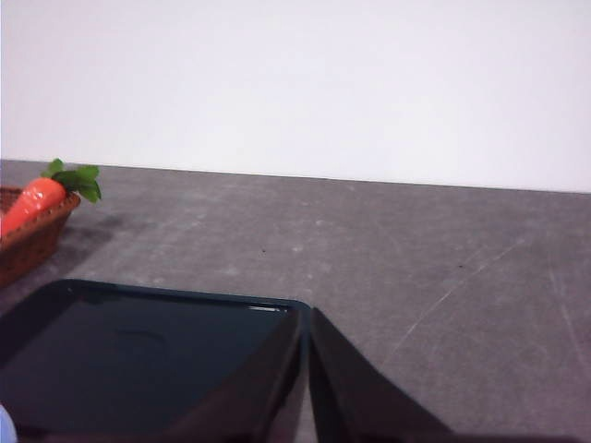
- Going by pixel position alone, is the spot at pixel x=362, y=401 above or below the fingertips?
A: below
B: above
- A
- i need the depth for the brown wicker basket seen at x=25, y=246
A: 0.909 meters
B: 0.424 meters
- B
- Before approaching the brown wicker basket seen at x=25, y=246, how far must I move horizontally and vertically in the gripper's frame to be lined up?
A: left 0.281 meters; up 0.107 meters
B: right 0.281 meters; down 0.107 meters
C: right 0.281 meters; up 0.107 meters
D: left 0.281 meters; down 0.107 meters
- D
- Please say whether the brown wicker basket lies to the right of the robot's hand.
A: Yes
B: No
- B
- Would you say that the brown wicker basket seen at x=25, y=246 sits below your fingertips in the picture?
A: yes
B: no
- B
